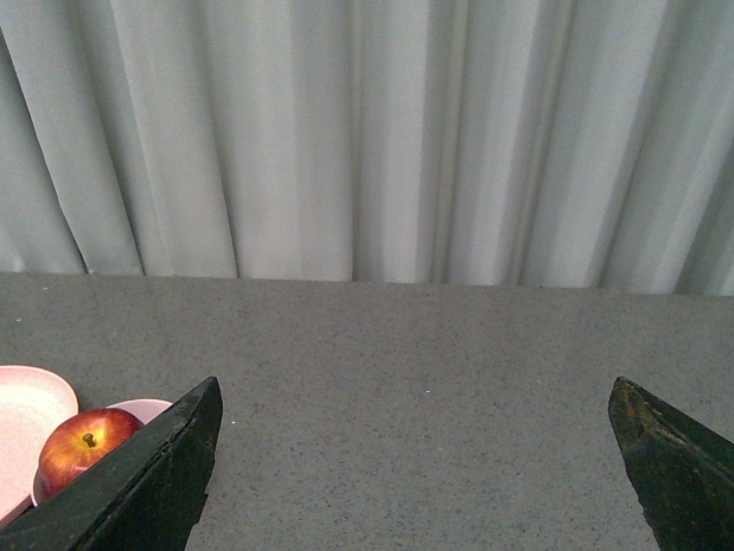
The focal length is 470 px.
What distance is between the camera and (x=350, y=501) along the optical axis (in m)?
0.392

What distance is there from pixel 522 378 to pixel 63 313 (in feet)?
1.950

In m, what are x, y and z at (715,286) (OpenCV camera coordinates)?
(0.519, 0.016, 0.694)

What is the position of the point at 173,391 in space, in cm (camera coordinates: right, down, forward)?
(-20.8, 12.5, 50.5)

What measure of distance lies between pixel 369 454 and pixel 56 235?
1.827 ft

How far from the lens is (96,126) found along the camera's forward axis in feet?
1.984

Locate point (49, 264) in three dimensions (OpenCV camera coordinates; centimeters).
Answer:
(-47.8, -1.6, 70.5)

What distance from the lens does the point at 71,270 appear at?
71.1 cm

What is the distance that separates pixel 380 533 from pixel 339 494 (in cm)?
4.8

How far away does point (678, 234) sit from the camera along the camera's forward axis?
0.660m

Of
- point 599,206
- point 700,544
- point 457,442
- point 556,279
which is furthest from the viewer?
point 556,279

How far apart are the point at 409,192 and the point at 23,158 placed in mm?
509

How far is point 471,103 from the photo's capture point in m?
0.617

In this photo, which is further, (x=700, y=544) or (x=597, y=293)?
(x=597, y=293)

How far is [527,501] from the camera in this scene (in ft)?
1.286

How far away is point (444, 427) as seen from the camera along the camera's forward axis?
0.463 m

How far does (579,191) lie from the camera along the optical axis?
0.656 meters

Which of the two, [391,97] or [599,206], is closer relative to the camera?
[391,97]

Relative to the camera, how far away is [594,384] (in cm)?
52.0

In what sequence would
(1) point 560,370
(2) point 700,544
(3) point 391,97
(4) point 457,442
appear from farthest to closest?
1. (3) point 391,97
2. (1) point 560,370
3. (4) point 457,442
4. (2) point 700,544

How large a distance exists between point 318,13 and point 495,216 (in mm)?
347

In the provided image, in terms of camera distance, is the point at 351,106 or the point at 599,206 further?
the point at 599,206

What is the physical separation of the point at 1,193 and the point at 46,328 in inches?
7.98
